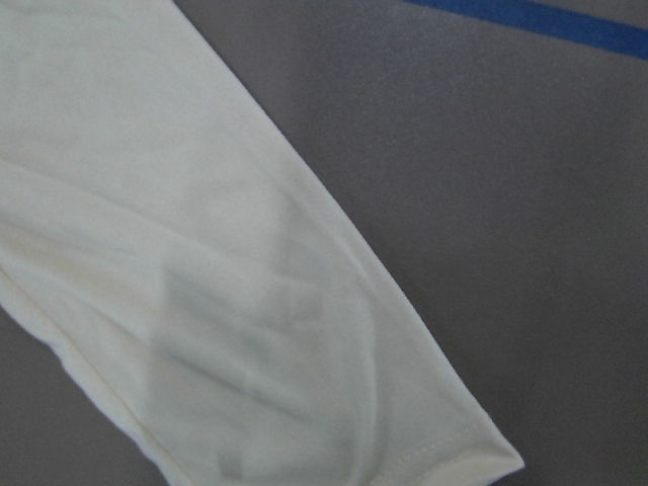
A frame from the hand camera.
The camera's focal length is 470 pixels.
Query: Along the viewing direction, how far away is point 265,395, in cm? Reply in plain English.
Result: Point 265,395 is at a depth of 16.5 centimetres.
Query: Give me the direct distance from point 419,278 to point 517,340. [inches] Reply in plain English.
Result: Point 517,340 lies at a distance from point 419,278 of about 1.6 inches.
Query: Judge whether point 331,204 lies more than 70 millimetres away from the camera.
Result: yes
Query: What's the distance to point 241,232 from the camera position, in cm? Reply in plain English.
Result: The camera sees point 241,232 at a depth of 16.5 centimetres.
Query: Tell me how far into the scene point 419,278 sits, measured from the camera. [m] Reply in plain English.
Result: The camera sees point 419,278 at a depth of 0.163 metres.
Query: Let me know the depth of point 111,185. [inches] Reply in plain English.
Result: Measured from the camera, point 111,185 is 6.6 inches away.
